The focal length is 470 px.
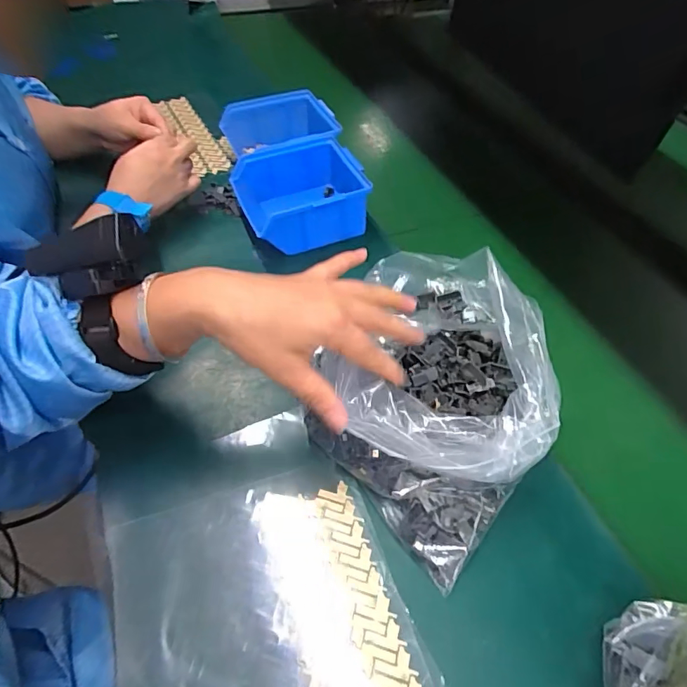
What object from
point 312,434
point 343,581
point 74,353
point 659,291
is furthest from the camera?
point 659,291

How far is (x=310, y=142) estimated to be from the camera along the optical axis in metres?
0.562

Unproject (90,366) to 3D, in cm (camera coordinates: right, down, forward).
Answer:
(-16.2, 1.5, 30.2)

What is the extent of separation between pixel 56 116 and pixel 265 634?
63.5cm

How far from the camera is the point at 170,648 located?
0.301 metres

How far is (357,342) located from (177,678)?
0.772ft

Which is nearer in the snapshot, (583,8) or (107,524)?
(107,524)

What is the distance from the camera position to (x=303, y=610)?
318mm

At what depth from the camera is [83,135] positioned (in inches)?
23.00

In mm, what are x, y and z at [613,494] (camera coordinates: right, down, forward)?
(211, 118, 369)

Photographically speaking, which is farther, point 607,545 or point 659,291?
point 659,291

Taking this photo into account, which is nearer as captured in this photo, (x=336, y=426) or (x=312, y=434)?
(x=336, y=426)

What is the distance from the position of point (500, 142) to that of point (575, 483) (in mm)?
624

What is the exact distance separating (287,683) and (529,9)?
108.5 cm

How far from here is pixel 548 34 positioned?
92.9 cm

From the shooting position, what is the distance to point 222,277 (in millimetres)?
303

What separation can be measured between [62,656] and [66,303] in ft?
0.887

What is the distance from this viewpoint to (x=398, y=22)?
1.089 m

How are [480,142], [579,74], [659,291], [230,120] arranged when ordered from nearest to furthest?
[659,291]
[230,120]
[480,142]
[579,74]

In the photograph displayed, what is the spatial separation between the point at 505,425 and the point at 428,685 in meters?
0.167

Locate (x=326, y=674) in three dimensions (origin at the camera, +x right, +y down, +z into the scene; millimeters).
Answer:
(-11, 206, 295)

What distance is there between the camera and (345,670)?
11.64 inches

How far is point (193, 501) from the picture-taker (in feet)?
1.182
